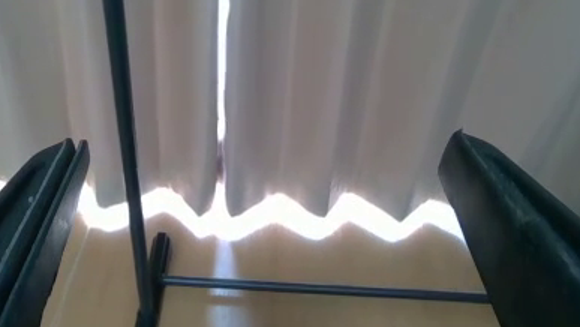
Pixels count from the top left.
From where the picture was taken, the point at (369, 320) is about 91.2 cm away.
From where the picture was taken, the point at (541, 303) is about 16.1 cm away.
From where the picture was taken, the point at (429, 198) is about 107.6 cm away.
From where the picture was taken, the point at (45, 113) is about 92.5 cm away.
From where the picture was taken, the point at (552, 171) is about 104.7 cm away.
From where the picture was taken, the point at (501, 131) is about 98.2 cm away.
